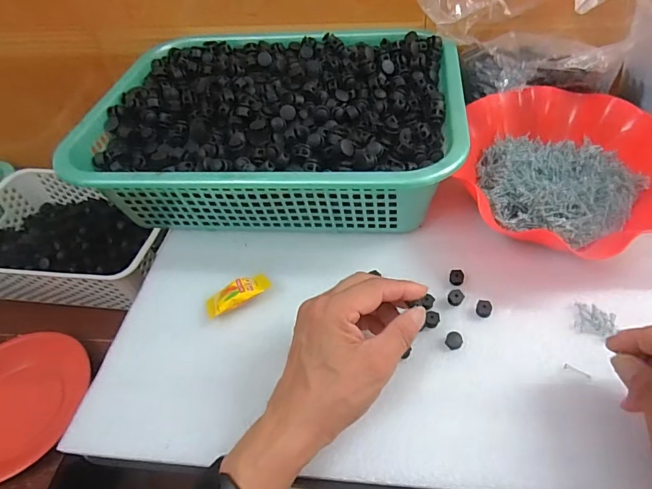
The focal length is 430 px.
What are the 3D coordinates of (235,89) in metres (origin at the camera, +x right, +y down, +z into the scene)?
(-0.101, -0.177, 0.499)

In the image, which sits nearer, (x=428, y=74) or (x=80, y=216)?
(x=428, y=74)

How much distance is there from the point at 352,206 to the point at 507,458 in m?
0.237

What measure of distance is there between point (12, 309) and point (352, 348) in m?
0.688

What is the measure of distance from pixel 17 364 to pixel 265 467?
536mm

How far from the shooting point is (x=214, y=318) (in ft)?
1.288

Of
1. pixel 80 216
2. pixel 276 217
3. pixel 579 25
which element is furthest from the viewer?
pixel 80 216

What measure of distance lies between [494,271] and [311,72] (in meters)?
0.297

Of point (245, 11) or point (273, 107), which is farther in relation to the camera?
point (245, 11)

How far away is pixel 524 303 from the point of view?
37.1 centimetres

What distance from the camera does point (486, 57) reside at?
0.469 m

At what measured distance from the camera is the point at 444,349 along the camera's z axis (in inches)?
13.89

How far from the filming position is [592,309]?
1.165 ft

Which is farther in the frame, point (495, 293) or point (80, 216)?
point (80, 216)

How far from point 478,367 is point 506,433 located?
52mm

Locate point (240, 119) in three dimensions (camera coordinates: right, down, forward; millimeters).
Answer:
(-91, -136, 473)

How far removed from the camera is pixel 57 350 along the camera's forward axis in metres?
0.653

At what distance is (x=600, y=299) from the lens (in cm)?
36.0

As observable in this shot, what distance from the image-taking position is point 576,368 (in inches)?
12.90

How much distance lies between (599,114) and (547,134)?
2.16 inches

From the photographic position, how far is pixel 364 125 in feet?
1.452

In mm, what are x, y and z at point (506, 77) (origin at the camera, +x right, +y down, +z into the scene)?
(189, -174, 434)

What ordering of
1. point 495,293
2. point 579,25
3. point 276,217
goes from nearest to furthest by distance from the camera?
point 495,293 → point 276,217 → point 579,25
